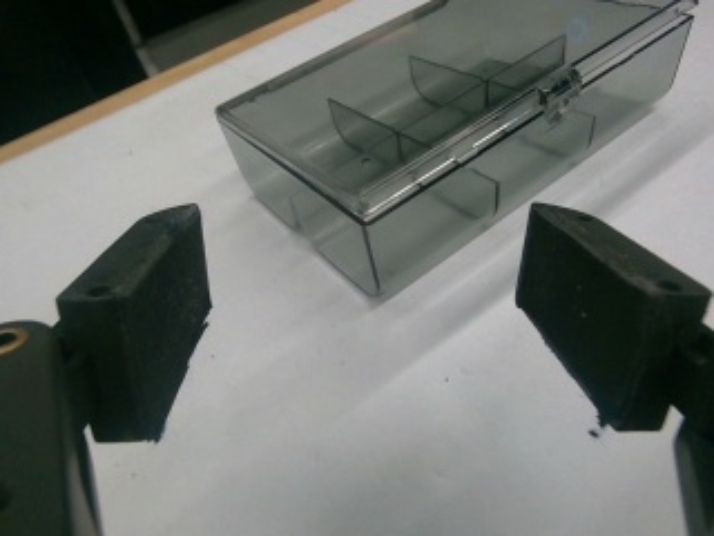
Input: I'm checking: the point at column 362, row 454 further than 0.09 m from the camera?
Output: Yes
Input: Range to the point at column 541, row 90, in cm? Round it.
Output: 19 cm
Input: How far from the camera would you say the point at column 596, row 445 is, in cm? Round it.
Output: 14 cm
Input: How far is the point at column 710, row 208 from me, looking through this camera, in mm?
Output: 195 mm
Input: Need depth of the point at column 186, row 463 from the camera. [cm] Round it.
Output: 16 cm
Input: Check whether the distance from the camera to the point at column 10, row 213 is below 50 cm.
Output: Yes
